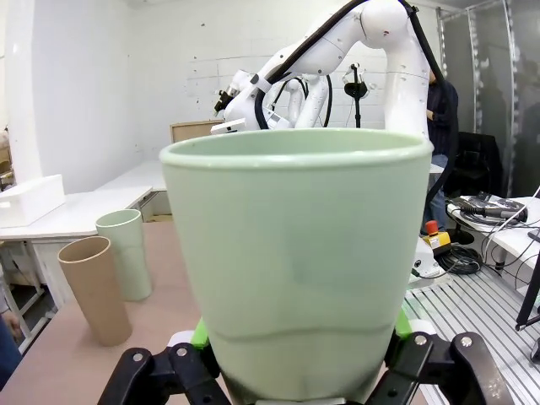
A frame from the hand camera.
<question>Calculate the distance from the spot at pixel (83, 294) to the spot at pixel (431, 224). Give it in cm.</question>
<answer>92.6 centimeters</answer>
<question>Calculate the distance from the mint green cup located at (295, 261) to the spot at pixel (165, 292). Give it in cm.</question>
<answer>56.4 centimeters</answer>
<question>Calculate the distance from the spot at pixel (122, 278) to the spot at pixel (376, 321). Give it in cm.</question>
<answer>53.4 centimeters</answer>
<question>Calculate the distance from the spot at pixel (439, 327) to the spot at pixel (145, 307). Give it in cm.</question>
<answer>62.5 centimeters</answer>
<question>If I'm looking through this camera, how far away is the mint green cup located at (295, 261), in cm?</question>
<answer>6.6 centimeters</answer>
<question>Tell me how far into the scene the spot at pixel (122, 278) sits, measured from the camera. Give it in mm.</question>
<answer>509 millimeters</answer>
